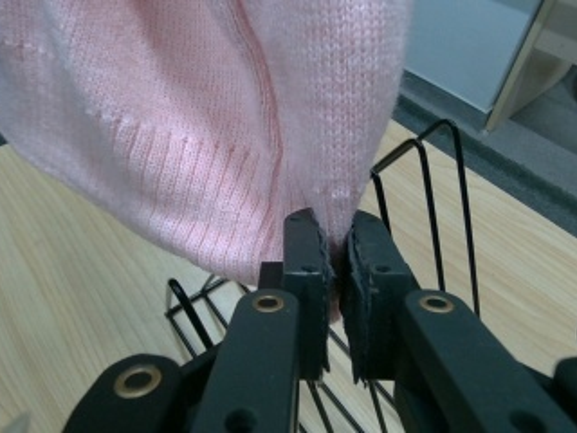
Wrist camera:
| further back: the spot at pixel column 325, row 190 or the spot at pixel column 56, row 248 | The spot at pixel column 56, row 248 |
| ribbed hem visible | Yes |
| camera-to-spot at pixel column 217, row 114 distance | 13.9 cm |
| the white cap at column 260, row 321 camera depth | Can't see any white cap |
